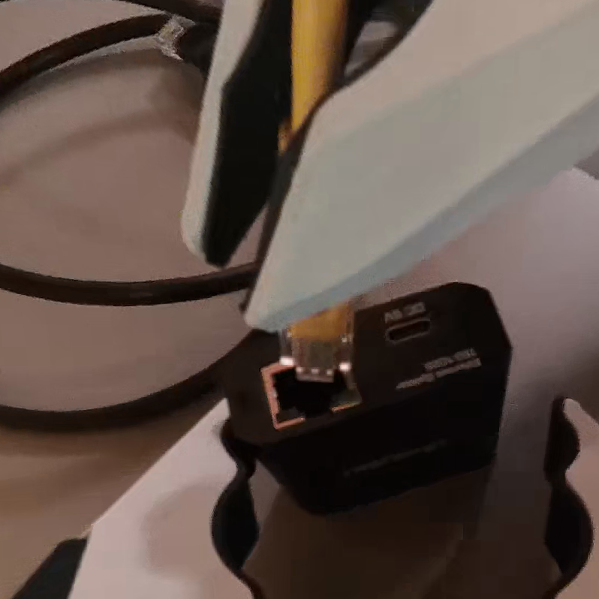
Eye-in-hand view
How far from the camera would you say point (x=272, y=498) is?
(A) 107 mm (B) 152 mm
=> B
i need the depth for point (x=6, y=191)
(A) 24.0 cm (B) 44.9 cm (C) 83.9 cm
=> A
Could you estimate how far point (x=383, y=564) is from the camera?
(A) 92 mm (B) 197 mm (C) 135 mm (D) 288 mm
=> C
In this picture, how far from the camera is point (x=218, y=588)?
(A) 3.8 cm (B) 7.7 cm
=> B
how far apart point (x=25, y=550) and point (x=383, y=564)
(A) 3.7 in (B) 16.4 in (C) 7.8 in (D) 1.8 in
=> A
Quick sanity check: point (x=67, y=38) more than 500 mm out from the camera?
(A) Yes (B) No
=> B
